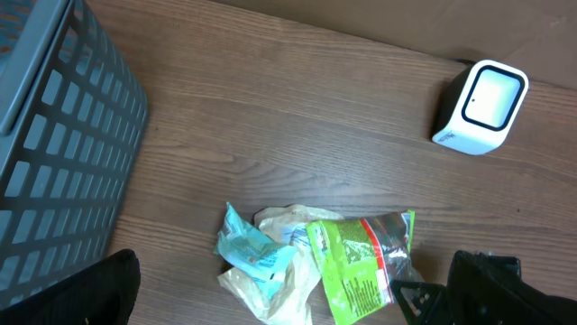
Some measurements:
**Question:** Less than 0.1 m between the lens and the spot at (38,178)?
**Answer:** no

**Question:** Estimate how far from the lens the spot at (319,202) is. Reply in plain English.
**Answer:** Around 0.460 m.

**Question:** Is the spot at (19,165) nearer to the camera than the spot at (562,209), or the other way round? Reply in plain English.
**Answer:** Closer: the spot at (19,165)

**Question:** depth of the spot at (333,66)
Reply in plain English.
**Answer:** Close to 0.496 m.

**Question:** What's the depth to the spot at (480,249)? Reply in plain English.
**Answer:** About 0.467 m.

